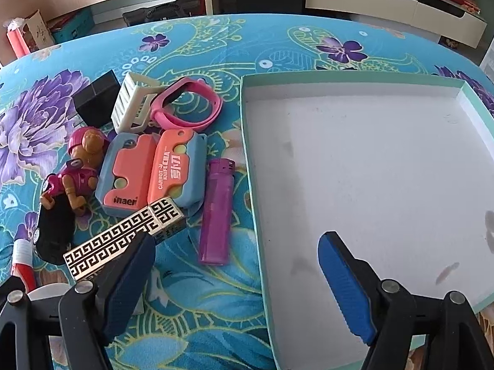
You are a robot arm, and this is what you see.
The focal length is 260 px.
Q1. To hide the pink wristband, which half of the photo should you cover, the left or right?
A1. left

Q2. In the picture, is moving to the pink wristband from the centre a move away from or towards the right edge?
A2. away from

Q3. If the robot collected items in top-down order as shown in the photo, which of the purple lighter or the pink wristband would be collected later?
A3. the purple lighter

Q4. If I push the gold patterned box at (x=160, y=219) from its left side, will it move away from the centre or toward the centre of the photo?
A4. toward the centre

